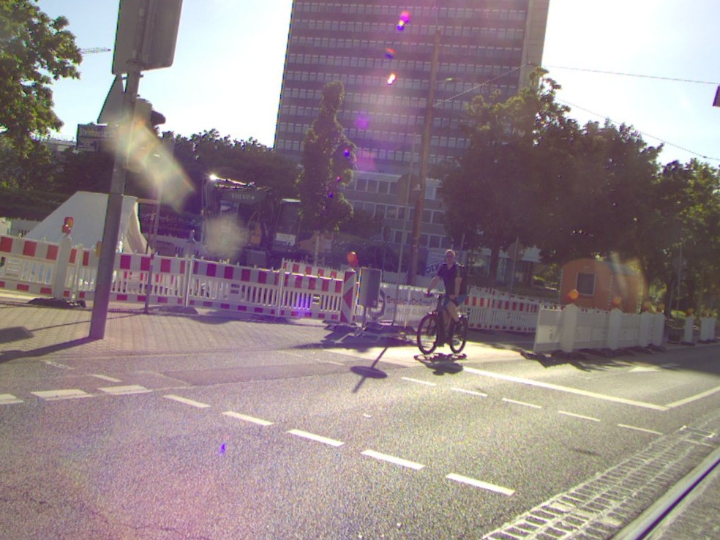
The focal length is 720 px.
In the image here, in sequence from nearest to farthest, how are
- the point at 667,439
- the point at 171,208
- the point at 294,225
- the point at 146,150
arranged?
the point at 667,439 < the point at 146,150 < the point at 294,225 < the point at 171,208

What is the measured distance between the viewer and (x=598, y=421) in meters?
8.75

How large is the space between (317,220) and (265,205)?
11.2 ft

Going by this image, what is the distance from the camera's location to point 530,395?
10.00 m

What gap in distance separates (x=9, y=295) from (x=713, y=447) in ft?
36.6

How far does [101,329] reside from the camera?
927 centimetres

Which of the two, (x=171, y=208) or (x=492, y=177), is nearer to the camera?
(x=492, y=177)

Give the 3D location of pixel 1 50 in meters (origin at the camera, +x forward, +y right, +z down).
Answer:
(21.20, -11.01, -6.47)

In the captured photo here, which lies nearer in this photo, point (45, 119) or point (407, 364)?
point (407, 364)

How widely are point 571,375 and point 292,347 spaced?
17.0 ft

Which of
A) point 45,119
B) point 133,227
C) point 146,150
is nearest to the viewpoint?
point 146,150

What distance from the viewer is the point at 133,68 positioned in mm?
9183

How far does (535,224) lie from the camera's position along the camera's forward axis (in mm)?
39174

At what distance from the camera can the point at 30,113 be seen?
84.8 ft

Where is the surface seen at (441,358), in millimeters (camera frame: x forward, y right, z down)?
(12609, 1380, 1460)

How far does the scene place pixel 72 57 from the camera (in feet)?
73.7

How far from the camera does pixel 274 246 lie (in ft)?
84.2

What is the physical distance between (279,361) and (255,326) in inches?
130

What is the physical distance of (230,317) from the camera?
1395cm

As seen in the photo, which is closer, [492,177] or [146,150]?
[146,150]

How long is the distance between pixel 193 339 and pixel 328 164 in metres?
13.2

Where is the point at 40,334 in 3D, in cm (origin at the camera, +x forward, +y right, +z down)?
(879, -399, 78)

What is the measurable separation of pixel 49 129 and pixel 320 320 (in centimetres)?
1723
